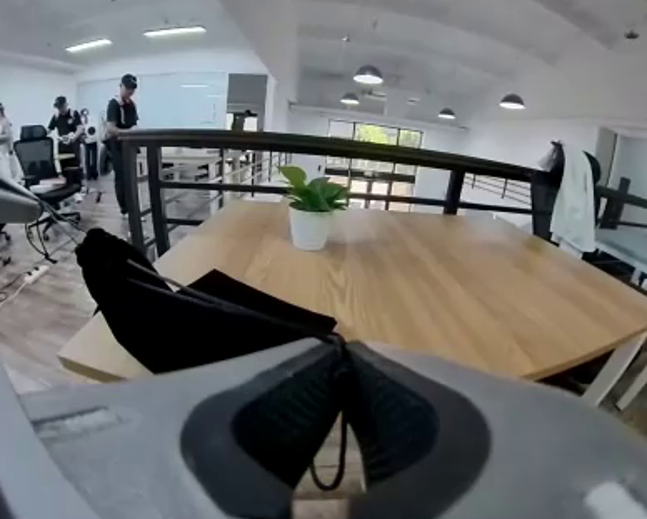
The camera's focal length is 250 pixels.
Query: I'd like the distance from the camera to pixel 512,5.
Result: 200.6cm.
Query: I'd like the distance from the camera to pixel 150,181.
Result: 101.1cm.
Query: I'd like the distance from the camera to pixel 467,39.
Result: 317.0cm.
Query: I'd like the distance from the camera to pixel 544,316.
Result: 37.8cm.
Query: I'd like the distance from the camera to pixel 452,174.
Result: 104.8cm.
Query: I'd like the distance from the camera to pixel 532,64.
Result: 320.8cm.
